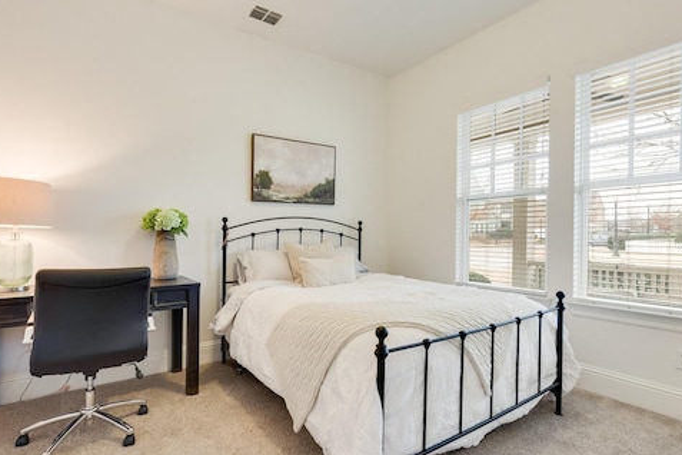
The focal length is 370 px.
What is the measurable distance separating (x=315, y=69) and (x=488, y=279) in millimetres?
2715

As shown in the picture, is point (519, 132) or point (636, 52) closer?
point (636, 52)

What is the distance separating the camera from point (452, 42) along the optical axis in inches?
144

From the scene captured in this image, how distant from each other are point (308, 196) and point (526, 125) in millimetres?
2087

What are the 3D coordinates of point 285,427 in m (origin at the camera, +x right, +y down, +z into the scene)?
(-0.32, 1.17, 2.14)

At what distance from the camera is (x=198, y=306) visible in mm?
2597

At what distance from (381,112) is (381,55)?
67 cm

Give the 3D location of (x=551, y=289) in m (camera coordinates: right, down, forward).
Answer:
(1.65, 0.49, 2.88)

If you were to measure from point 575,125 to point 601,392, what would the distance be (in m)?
1.95

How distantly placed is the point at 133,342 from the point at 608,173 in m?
3.27

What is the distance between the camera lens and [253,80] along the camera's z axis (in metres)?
3.51

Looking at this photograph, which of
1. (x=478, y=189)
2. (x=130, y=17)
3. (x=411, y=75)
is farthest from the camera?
(x=411, y=75)

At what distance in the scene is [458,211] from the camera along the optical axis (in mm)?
3659

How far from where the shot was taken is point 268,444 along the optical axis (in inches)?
77.1

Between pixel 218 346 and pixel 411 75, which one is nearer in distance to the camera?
pixel 218 346

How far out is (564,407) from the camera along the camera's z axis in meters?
2.39

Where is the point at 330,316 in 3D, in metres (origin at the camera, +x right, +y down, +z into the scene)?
(-0.05, 0.44, 1.82)

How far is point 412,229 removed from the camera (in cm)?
411

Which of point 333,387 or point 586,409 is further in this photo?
point 586,409

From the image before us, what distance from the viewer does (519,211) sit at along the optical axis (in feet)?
10.5

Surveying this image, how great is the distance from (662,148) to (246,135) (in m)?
3.18

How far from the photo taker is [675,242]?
2.34m

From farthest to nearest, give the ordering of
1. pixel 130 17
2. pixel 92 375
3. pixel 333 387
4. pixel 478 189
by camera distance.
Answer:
pixel 478 189, pixel 130 17, pixel 92 375, pixel 333 387
